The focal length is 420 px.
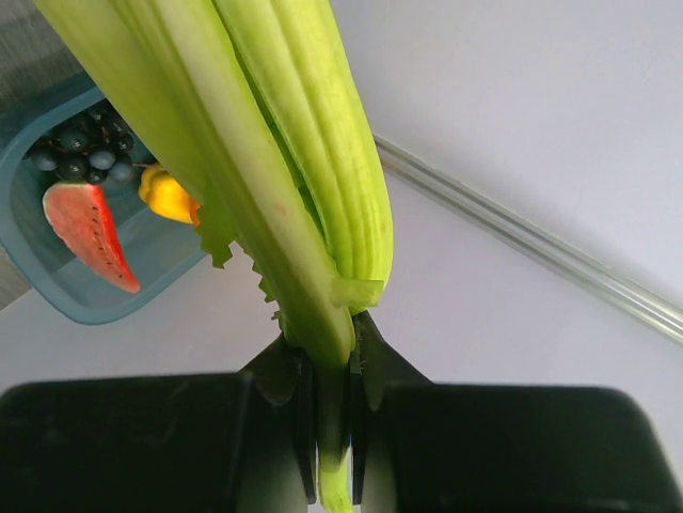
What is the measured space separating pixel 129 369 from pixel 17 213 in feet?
0.615

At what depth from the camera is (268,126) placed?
0.080m

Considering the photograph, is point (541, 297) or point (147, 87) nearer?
point (147, 87)

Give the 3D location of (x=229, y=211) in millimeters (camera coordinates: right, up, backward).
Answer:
(-22, 9, -82)

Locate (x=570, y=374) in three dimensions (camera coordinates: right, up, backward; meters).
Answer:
(0.279, -0.145, -0.508)

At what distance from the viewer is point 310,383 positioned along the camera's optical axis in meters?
0.089

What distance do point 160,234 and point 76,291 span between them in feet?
0.366

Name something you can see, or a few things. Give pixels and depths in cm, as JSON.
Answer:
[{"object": "green-white leek stalk", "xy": [278, 160], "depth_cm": 7.8}, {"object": "watermelon slice", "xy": [91, 236], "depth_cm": 39.5}]

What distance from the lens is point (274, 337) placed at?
48.8 cm

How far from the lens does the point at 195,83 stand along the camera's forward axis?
68 mm

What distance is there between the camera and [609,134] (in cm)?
46.1

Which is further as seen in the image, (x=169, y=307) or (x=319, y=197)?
(x=169, y=307)

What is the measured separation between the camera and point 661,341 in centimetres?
55.3

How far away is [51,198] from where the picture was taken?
362mm

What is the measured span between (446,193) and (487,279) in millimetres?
142

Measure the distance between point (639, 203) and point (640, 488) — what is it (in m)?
0.573

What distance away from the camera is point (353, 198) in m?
0.091

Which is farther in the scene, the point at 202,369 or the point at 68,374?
the point at 202,369
